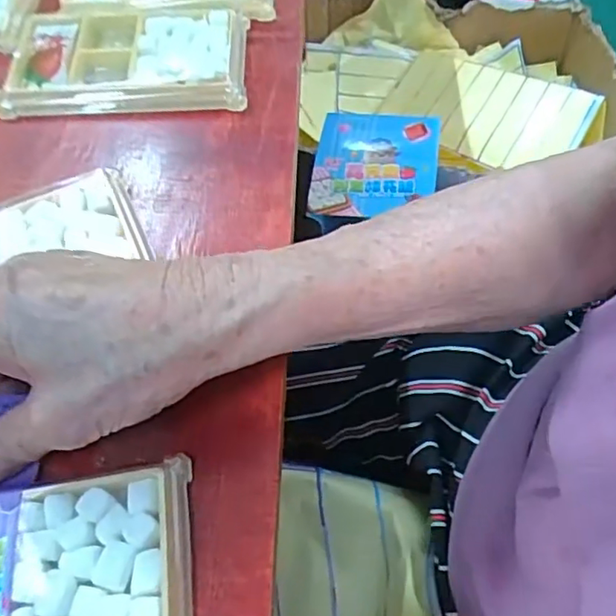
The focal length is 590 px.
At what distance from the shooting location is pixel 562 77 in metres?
1.01

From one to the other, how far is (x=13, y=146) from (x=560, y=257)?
298 millimetres

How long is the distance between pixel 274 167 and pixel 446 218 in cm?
11.2

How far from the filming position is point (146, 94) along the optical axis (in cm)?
33.9

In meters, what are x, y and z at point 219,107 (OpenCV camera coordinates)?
(-0.050, -0.114, 0.338)

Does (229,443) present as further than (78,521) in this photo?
Yes

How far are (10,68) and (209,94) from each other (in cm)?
12.2

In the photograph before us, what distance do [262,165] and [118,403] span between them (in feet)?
0.54

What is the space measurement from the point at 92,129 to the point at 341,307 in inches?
7.97

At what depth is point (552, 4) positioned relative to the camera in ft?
3.23

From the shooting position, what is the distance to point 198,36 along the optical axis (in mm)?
350

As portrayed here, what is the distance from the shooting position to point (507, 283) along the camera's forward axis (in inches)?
9.68

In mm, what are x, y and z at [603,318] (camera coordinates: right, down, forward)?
(130, 5, 250)

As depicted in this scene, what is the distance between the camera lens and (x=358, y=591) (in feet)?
1.16

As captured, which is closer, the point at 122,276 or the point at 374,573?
the point at 122,276

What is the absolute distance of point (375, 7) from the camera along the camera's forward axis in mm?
997

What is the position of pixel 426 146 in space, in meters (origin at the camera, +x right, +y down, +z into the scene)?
(0.143, -0.194, 0.695)

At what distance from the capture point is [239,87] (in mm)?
334

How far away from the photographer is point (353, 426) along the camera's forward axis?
1.482 ft

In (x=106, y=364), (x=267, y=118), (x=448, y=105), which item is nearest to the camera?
(x=106, y=364)

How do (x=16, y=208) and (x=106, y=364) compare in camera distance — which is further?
(x=16, y=208)

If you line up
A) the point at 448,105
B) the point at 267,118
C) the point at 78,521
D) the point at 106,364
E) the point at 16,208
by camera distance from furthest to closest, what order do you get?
the point at 448,105, the point at 267,118, the point at 16,208, the point at 78,521, the point at 106,364

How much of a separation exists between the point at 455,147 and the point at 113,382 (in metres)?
0.89
